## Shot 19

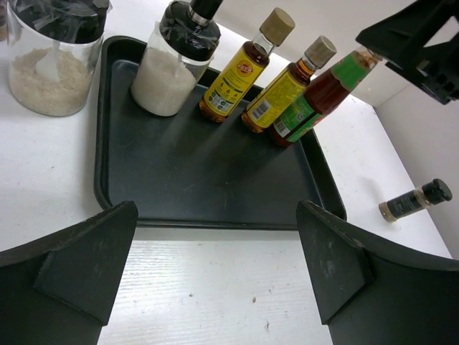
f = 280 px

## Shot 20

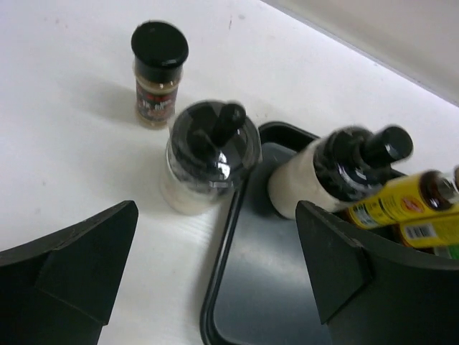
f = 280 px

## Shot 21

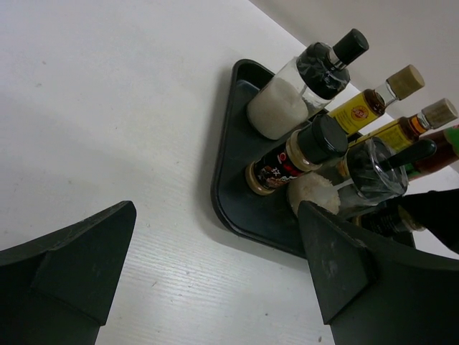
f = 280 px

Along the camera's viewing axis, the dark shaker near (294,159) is 0.254 meters out.
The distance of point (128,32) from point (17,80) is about 0.130 meters.
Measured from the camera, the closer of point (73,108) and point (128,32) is point (73,108).
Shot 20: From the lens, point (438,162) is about 0.394 meters away.
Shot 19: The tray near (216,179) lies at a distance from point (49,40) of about 0.204 meters.
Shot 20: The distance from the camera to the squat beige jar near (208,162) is 0.177 meters.
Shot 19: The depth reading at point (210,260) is 0.276 meters.
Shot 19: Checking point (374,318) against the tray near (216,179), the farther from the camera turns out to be the tray near (216,179).
